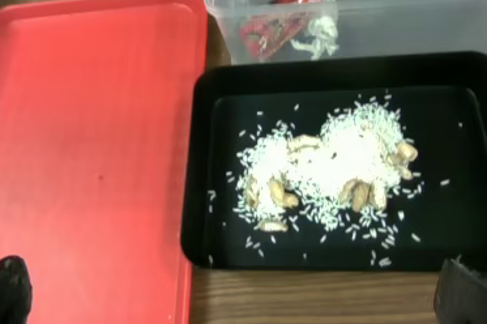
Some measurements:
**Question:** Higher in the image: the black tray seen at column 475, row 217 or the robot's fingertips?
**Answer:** the black tray seen at column 475, row 217

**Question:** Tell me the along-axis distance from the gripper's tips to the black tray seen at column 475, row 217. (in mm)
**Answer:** 209 millimetres

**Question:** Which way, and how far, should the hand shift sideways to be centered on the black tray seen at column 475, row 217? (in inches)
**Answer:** 7.7 inches right

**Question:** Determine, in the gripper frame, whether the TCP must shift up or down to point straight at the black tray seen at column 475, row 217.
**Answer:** down

